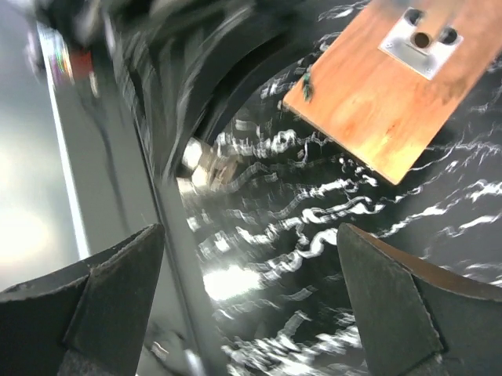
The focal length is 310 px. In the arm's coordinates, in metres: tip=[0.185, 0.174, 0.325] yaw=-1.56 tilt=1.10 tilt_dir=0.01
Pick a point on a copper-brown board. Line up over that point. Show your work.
Copper-brown board: at (372, 103)
Going straight down, the gripper lands at: (253, 252)
Error right in the picture ~ 0.190 m
Error up in the picture ~ 0.229 m
Picture right, in the arm's axes = (cos(yaw), sin(yaw)) = (cos(-1.56), sin(-1.56)) = (0.011, -1.000)
Picture up, in the arm's axes = (-sin(yaw), cos(yaw)) = (1.000, 0.011)
Move = error right * picture right + error up * picture up = 0.190 * (0.011, -1.000) + 0.229 * (1.000, 0.011) = (0.231, -0.187) m
New position = tip + move = (0.185, 0.174) + (0.231, -0.187) = (0.416, -0.013) m
Distance to move = sqrt(0.231**2 + (-0.187)**2) = 0.297 m
Already lined up (within 0.02 m)? 0.297 >= 0.02, so no
